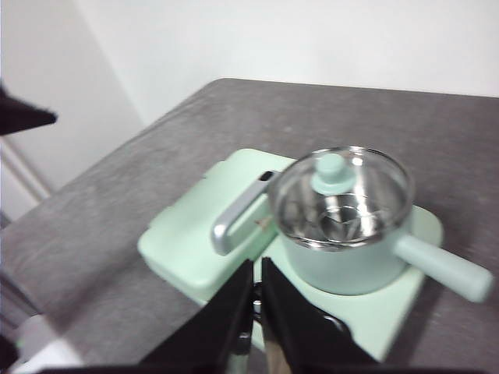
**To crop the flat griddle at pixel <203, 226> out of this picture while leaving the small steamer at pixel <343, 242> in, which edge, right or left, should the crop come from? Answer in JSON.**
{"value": "left"}

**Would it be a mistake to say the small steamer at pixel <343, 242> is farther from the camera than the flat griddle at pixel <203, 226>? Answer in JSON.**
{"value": "yes"}

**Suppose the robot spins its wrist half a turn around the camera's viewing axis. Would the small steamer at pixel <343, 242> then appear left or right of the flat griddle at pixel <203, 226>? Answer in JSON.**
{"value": "left"}

